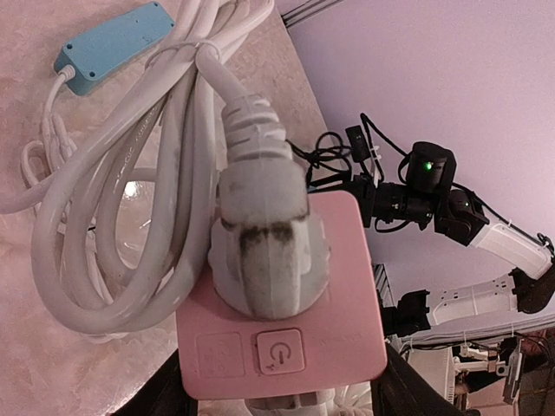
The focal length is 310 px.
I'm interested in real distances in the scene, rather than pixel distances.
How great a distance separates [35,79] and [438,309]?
731mm

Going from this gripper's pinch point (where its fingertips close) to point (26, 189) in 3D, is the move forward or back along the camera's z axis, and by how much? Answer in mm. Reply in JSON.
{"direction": "forward", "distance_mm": 90}

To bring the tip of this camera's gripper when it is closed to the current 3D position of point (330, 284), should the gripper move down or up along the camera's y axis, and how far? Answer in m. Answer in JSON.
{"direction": "up", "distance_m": 0.030}

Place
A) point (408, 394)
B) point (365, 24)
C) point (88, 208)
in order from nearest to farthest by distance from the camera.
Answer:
point (408, 394), point (88, 208), point (365, 24)

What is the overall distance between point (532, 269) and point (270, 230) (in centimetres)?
57.6

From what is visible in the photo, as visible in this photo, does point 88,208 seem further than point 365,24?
No

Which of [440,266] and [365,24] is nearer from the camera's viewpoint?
[365,24]

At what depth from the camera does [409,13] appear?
601 mm

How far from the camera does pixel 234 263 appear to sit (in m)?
0.069

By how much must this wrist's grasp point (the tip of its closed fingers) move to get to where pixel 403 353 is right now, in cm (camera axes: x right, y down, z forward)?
(39.6, 40.7, 74.9)

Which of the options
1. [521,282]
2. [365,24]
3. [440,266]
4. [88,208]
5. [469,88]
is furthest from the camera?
[440,266]

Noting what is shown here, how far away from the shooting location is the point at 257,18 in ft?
0.352

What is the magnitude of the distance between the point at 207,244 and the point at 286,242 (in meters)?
0.027

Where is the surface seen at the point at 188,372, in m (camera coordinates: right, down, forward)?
(-0.025, 0.045, 0.074)

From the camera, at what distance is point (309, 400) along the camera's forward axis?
78 millimetres

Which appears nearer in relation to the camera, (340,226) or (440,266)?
(340,226)

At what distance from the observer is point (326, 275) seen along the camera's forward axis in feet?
0.250

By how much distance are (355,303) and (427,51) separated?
0.748m

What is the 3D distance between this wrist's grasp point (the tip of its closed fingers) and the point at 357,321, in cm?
3.2

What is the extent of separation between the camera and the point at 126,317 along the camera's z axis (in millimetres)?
71

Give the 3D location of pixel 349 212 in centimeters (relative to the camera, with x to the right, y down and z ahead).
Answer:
(2.2, 0.1, 9.2)

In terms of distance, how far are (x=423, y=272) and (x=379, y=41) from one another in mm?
628

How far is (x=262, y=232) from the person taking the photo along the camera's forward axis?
64 millimetres

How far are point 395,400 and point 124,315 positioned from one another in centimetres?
7.8

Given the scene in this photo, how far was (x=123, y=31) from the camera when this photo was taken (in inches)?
9.88

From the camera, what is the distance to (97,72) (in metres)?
0.222

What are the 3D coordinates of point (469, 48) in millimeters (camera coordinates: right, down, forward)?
(452, -379, 557)
